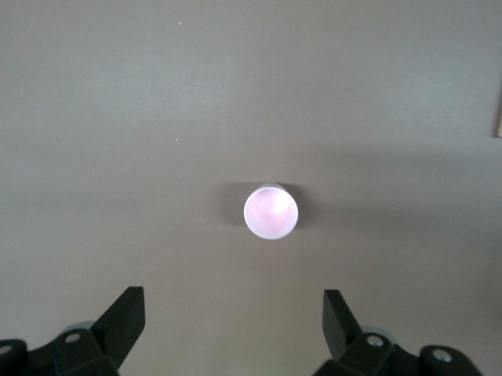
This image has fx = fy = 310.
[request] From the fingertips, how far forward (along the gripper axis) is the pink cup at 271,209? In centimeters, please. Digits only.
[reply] 32.6
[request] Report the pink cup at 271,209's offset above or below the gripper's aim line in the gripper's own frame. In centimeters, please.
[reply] up 0.5
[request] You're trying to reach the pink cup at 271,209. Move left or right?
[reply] right
